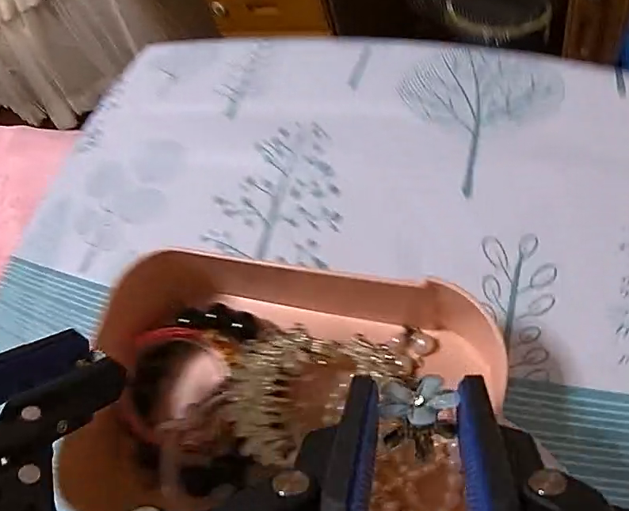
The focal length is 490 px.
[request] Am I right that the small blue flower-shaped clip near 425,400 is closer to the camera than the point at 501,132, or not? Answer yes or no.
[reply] yes
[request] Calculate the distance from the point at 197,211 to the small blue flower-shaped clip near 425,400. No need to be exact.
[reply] 20cm
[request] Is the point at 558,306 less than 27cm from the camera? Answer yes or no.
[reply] yes
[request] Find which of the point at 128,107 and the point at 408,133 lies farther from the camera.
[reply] the point at 128,107
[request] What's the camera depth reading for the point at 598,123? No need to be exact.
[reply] 23cm
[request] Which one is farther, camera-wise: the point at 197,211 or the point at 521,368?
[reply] the point at 197,211
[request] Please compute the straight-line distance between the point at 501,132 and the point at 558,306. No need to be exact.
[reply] 11cm
